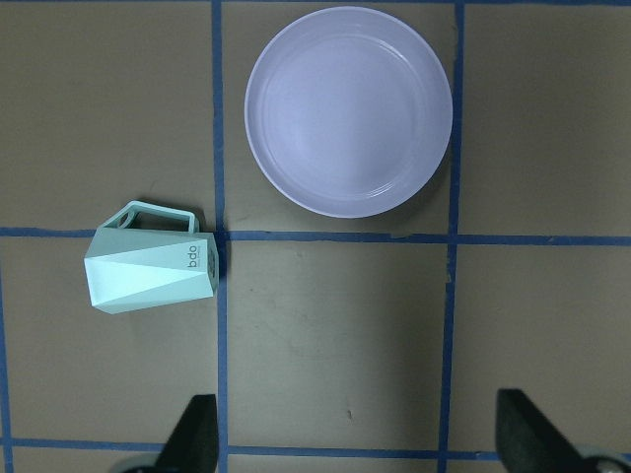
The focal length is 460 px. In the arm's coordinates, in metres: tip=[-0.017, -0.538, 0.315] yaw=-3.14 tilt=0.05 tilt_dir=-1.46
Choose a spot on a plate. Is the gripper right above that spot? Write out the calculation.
Plate: at (349, 112)
Going straight down, the gripper lands at: (334, 273)
Offset right in the picture ≈ 0.017 m
Offset up in the picture ≈ 0.164 m
Picture right, in the arm's axes = (cos(yaw), sin(yaw)) = (cos(-3.14), sin(-3.14)) = (-1.000, -0.002)
Picture up, in the arm's axes = (-sin(yaw), cos(yaw)) = (0.002, -1.000)
Move = offset right · picture right + offset up · picture up = 0.017 · (-1.000, -0.002) + 0.164 · (0.002, -1.000) = (-0.017, -0.164) m
Goal = tip + move = (-0.017, -0.538) + (-0.017, -0.164) = (-0.034, -0.702) m
Length of the move = √((-0.017)² + (-0.164)²) = 0.165 m
Lined up (within 0.02 m)? 0.165 ≥ 0.02, so no
